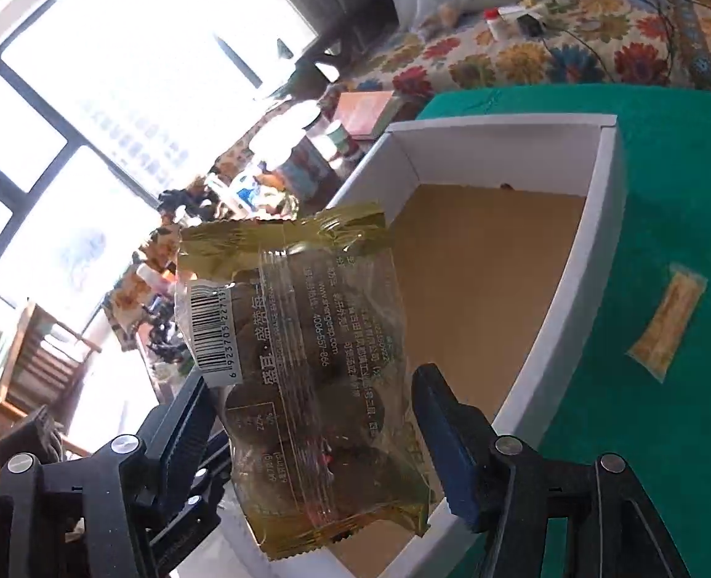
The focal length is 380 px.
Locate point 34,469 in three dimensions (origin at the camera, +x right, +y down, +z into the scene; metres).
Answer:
(-0.067, 0.041, 0.053)

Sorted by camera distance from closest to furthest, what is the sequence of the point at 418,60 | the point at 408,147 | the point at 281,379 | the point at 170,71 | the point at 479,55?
1. the point at 281,379
2. the point at 408,147
3. the point at 479,55
4. the point at 418,60
5. the point at 170,71

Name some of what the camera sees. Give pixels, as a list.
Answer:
- green tablecloth (686, 184)
- yellow bar packet (668, 326)

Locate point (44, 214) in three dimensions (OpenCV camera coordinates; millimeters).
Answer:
(-2358, -554, 2146)

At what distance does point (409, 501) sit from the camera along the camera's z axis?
11.8 cm

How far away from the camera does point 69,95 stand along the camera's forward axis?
1955 millimetres

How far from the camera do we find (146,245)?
3.723 feet

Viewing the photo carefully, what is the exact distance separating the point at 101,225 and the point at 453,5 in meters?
2.846

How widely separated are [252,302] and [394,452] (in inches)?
2.56

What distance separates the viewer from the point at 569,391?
271 millimetres

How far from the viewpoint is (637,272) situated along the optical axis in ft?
0.933

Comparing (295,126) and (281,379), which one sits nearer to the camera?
(281,379)

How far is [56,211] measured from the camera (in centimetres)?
221.2

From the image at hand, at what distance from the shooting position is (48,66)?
1749 millimetres

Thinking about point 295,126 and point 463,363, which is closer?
point 463,363

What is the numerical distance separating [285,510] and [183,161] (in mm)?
3216

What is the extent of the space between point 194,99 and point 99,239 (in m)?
1.396

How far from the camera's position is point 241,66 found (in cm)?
274.6
